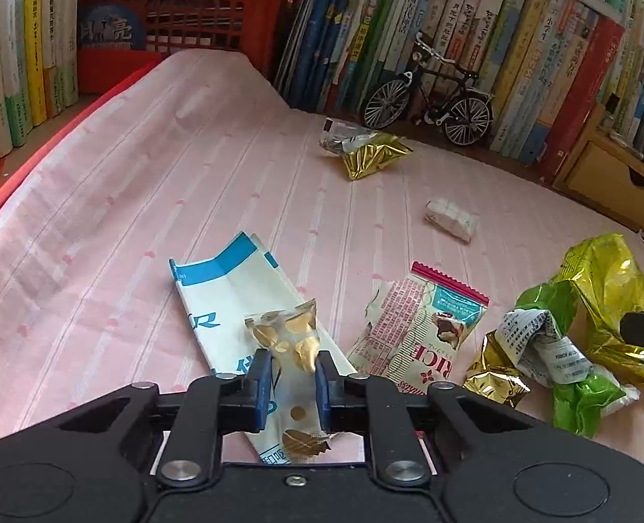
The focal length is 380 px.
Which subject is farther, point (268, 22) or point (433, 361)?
point (268, 22)

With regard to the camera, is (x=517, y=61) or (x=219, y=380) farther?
(x=517, y=61)

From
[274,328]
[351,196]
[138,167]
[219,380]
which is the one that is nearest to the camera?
[219,380]

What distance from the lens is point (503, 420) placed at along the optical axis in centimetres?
7.8

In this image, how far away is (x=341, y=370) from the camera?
0.173m

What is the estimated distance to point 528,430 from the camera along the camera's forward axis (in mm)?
67

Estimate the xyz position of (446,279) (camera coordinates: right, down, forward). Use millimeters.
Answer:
(70, 10, 208)

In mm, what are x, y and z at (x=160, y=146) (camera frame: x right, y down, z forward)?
(-115, -83, 249)

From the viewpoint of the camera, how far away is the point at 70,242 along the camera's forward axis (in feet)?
0.580

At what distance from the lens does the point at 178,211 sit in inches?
9.01

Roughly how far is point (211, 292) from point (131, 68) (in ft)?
0.933

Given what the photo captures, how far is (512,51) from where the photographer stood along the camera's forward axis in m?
0.354

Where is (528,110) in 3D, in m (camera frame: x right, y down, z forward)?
(0.255, -0.184, 0.394)

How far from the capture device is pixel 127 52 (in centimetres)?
31.3

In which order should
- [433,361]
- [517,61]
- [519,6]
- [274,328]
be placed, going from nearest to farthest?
1. [274,328]
2. [433,361]
3. [519,6]
4. [517,61]

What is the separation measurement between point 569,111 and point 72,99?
56.3 cm

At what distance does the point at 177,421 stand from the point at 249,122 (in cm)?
29.4

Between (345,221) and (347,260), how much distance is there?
0.116 ft

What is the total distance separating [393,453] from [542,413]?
180 millimetres

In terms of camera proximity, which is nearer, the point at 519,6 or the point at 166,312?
the point at 166,312

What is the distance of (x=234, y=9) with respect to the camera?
0.292m

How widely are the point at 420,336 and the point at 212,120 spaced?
23.7cm

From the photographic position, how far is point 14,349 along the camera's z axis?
0.133m
